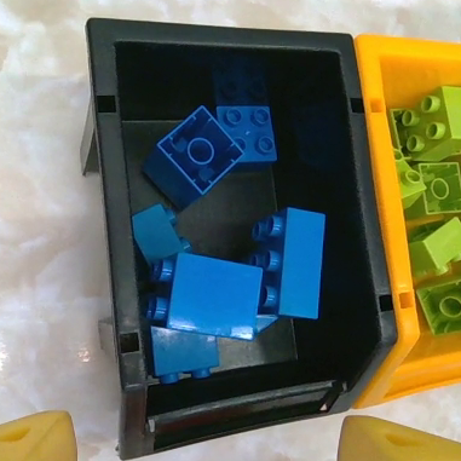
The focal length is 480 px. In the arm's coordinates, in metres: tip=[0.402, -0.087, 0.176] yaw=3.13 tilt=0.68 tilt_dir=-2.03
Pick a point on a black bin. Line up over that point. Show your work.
Black bin: pixel (212, 33)
Going straight down, the gripper lands at: (130, 391)
Gap right in the image: about 0.028 m
Gap up in the image: about 0.144 m
Image right, in the arm's axes = (cos(yaw), sin(yaw)) = (cos(3.13), sin(3.13)) = (-1.000, 0.012)
Image up, in the arm's axes = (-sin(yaw), cos(yaw)) = (-0.012, -1.000)
Move = gap right * image right + gap up * image up = 0.028 * (-1.000, 0.012) + 0.144 * (-0.012, -1.000) = (-0.030, -0.144) m
New position = tip + move = (0.402, -0.087) + (-0.030, -0.144) = (0.372, -0.231) m
Length of the move = sqrt((-0.030)^2 + (-0.144)^2) = 0.147 m
Lined up to begin with (within 0.02 m)? 0.147 >= 0.02, so no
